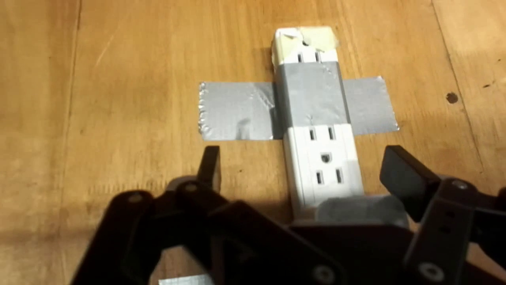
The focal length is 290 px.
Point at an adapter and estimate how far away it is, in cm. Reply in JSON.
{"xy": [312, 152], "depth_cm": 19.2}
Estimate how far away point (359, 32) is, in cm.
25.6
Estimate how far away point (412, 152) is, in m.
0.23
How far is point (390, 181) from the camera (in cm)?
14.6
